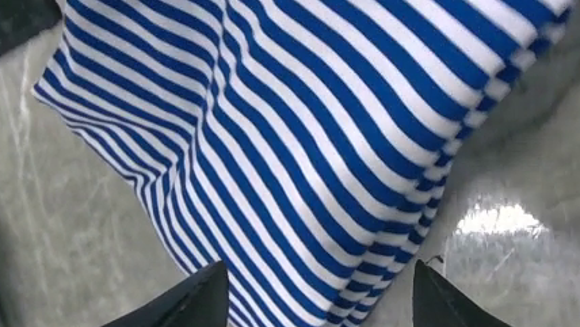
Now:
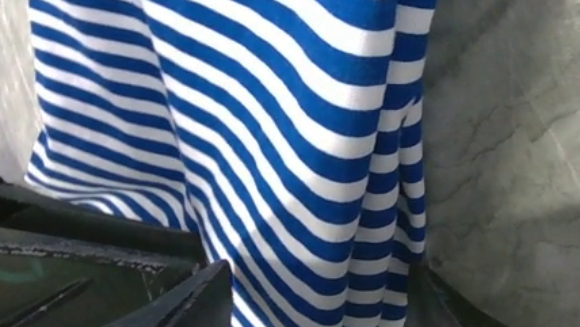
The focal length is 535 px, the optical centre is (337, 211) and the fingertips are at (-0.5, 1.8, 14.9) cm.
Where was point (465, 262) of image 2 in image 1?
[465, 272]
